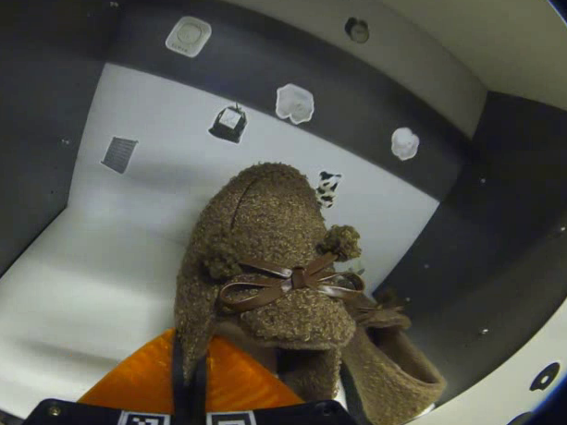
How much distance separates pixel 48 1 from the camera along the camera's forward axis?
0.263 feet

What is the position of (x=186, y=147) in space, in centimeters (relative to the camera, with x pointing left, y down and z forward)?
(9.9, -7.8, 28.9)

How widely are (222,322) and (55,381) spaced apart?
13.5cm

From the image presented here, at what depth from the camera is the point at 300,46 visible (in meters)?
0.267

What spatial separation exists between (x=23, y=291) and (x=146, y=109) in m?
0.230

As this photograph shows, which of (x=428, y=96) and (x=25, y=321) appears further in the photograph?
(x=428, y=96)

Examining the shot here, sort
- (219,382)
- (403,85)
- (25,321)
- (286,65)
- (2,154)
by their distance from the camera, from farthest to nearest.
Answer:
(403,85), (286,65), (25,321), (2,154), (219,382)

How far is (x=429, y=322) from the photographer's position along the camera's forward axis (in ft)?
1.159

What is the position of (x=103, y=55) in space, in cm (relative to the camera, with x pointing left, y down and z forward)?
(15.6, -17.1, 20.3)

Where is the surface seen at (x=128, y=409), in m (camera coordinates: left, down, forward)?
(0.039, 0.069, 0.061)

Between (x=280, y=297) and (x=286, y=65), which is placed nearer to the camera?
(x=280, y=297)

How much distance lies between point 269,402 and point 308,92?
0.306 meters

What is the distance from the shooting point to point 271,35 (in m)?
0.253

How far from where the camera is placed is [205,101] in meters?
0.271

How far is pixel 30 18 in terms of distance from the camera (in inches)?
2.98

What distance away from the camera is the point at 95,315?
0.191 m

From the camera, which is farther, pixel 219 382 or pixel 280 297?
pixel 280 297

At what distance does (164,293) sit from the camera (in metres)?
0.258

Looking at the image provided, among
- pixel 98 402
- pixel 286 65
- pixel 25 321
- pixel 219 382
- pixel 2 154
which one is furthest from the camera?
pixel 286 65

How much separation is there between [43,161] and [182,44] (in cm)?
18.3

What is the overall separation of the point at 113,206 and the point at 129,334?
17.7 cm

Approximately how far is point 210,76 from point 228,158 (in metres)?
0.101

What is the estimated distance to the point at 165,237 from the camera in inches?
13.26
